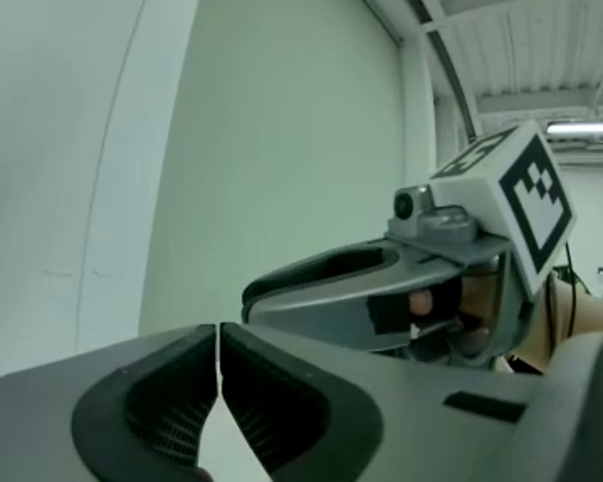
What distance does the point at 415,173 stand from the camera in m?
1.550

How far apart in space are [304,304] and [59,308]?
1.092 feet

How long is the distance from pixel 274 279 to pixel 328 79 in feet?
3.222

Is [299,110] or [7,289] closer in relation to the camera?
[7,289]

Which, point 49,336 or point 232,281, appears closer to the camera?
point 49,336

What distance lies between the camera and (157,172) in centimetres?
31.1

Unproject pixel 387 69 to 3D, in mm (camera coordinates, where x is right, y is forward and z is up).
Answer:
(580, 1382, 1003)

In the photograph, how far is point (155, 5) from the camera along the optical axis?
255 mm

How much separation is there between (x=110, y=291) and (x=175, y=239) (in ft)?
0.757

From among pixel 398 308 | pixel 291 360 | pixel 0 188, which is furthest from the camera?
pixel 0 188

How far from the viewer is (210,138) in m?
0.534

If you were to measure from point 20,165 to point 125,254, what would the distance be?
0.183 meters

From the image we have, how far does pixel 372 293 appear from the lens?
0.377 feet

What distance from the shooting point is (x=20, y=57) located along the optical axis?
0.437 feet

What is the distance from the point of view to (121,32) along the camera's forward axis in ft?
0.748

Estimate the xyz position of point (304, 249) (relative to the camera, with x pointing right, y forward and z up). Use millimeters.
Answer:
(12, 858, -28)

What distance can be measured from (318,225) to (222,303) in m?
0.435

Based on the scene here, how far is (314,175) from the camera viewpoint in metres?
0.860

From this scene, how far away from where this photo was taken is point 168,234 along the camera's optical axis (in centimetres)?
48.4

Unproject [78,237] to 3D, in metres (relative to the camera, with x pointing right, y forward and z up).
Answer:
(-0.278, 0.239, -0.003)

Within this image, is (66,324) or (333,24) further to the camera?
(333,24)

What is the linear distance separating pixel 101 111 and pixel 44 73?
96mm

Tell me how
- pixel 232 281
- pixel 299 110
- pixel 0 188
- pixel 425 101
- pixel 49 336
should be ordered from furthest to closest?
1. pixel 425 101
2. pixel 299 110
3. pixel 232 281
4. pixel 49 336
5. pixel 0 188
